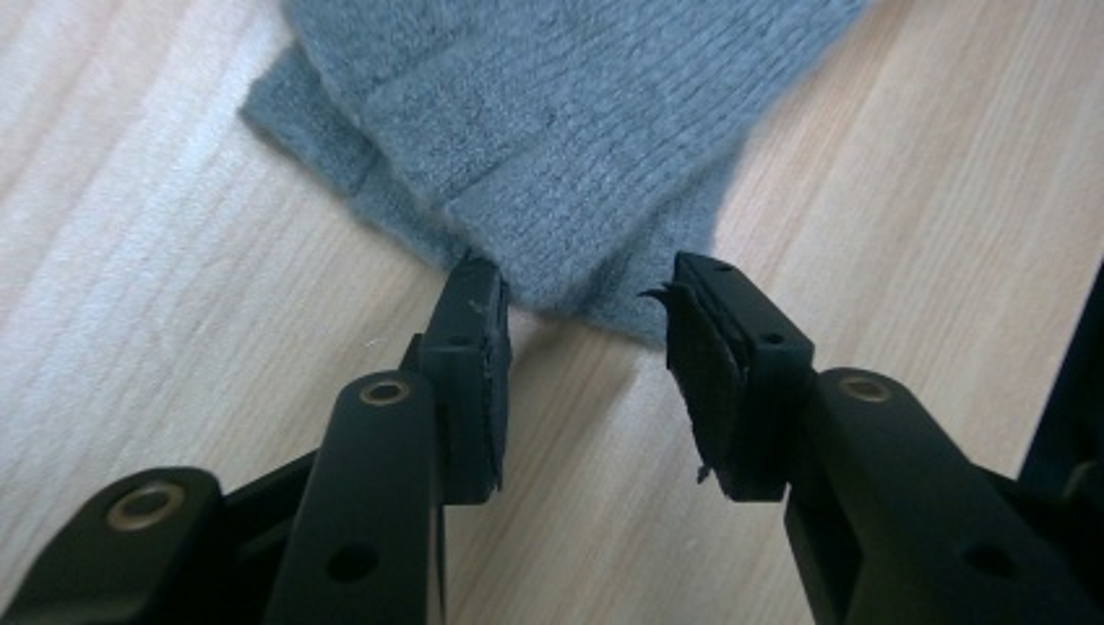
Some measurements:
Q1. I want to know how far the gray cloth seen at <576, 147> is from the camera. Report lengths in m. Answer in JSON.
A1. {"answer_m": 0.111}

